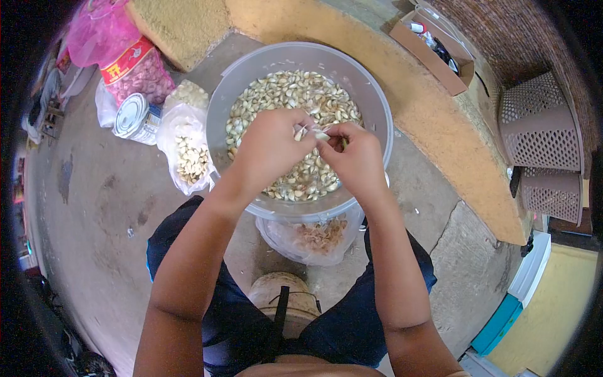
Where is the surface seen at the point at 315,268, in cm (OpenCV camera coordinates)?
(2.3, 30.5, 75.6)

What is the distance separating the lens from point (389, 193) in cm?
22.3

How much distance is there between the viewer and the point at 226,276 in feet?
1.04

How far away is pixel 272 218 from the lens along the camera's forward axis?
514mm

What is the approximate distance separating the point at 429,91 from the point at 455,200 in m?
0.73

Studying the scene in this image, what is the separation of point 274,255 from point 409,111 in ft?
2.54

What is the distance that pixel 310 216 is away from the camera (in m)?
0.53

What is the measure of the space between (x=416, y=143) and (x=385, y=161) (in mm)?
381

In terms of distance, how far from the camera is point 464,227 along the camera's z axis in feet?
2.95

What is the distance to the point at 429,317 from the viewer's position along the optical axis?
201mm

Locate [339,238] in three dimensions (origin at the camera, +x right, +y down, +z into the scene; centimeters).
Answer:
(9.9, 14.4, 61.7)

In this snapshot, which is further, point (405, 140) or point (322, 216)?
point (405, 140)

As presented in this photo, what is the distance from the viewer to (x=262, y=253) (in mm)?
722

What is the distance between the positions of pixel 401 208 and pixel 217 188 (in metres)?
0.80

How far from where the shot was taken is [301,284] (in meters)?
0.66

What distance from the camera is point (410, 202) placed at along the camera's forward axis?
81.3 cm

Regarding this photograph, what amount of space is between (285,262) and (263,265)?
92mm

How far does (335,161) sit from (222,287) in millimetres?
310

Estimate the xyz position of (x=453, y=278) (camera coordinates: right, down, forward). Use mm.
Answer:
(901, 531, 882)
